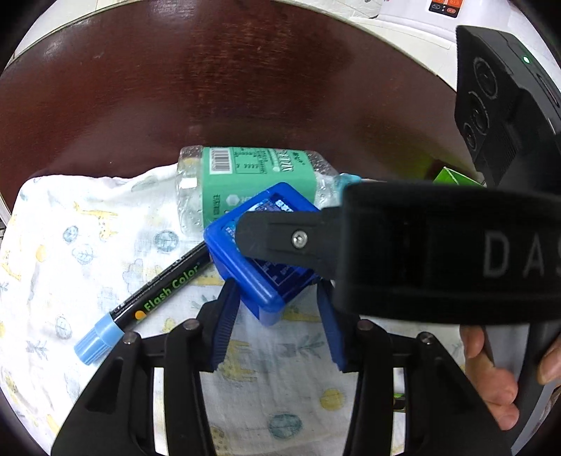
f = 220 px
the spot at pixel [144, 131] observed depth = 12.2 cm
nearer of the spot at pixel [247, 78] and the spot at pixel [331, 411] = the spot at pixel [331, 411]
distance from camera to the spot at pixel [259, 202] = 10.7 cm
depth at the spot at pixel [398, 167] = 22.1 cm
